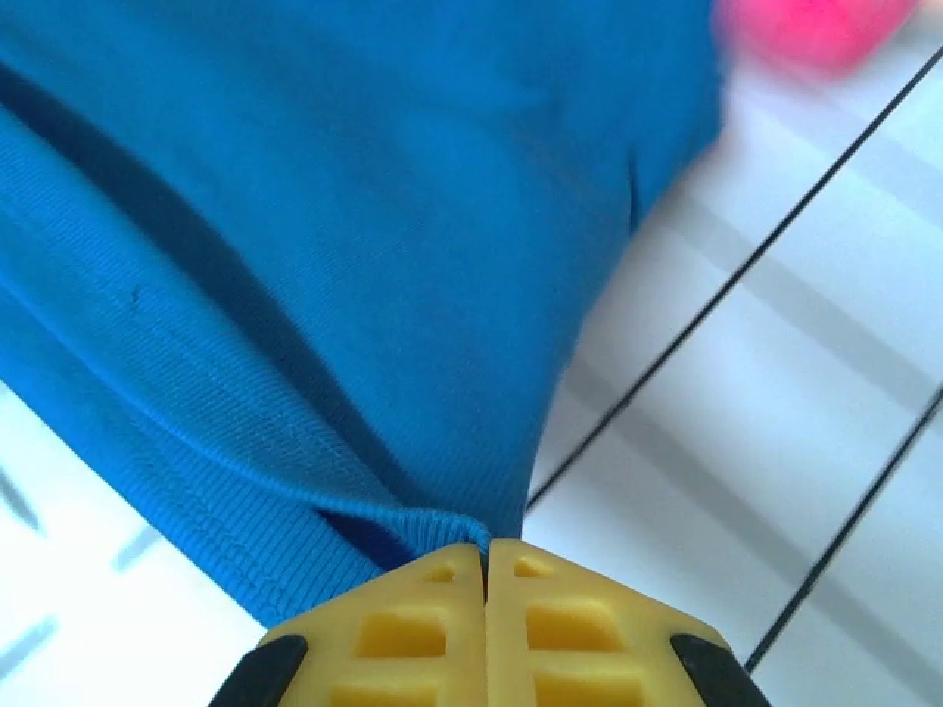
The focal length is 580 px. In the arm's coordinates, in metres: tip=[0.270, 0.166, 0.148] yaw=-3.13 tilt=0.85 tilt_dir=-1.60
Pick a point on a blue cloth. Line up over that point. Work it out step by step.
Blue cloth: pixel (316, 234)
Where the gripper would land: (465, 588)
Offset right in the picture ≈ -0.056 m
Offset up in the picture ≈ 0.121 m
Picture right, in the arm's axes = (cos(yaw), sin(yaw)) = (cos(-3.13), sin(-3.13)) = (-1.000, -0.012)
Picture up, in the arm's axes = (-sin(yaw), cos(yaw)) = (0.012, -1.000)
Move = offset right × picture right + offset up × picture up = -0.056 × (-1.000, -0.012) + 0.121 × (0.012, -1.000) = (0.057, -0.120) m
New position = tip + move = (0.270, 0.166) + (0.057, -0.120) = (0.327, 0.046) m
Length of the move = √(0.057² + (-0.120)²) = 0.133 m
Lined up before the move (within 0.02 m)? 0.133 ≥ 0.02, so no
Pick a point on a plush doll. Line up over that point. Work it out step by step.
Plush doll: pixel (800, 36)
Where the gripper would land: (465, 588)
Offset right in the picture ≈ 0.163 m
Offset up in the picture ≈ 0.246 m
Picture right, in the arm's axes = (cos(yaw), sin(yaw)) = (cos(-3.13), sin(-3.13)) = (-1.000, -0.012)
Picture up, in the arm's axes = (-sin(yaw), cos(yaw)) = (0.012, -1.000)
Move = offset right × picture right + offset up × picture up = 0.163 × (-1.000, -0.012) + 0.246 × (0.012, -1.000) = (-0.160, -0.248) m
New position = tip + move = (0.270, 0.166) + (-0.160, -0.248) = (0.110, -0.082) m
Length of the move = √((-0.160)² + (-0.248)²) = 0.295 m
Lined up before the move (within 0.02 m)? 0.295 ≥ 0.02, so no
